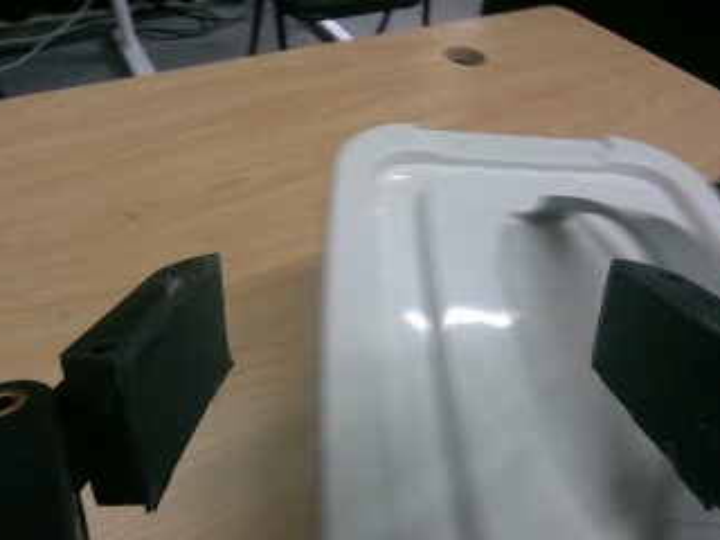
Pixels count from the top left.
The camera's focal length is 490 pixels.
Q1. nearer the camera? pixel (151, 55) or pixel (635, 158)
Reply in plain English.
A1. Of pixel (151, 55) and pixel (635, 158), the one in front from the camera's view is pixel (635, 158).

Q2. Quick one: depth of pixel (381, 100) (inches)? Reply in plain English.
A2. From the look of it, pixel (381, 100) is 19.5 in from the camera.

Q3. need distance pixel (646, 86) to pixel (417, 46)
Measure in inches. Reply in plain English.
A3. The actual distance between pixel (646, 86) and pixel (417, 46) is close to 10.7 in.

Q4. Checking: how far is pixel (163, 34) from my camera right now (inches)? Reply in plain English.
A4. The depth of pixel (163, 34) is 72.1 in.

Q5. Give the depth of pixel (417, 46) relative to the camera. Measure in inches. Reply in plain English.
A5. The z-distance from the camera to pixel (417, 46) is 23.0 in.

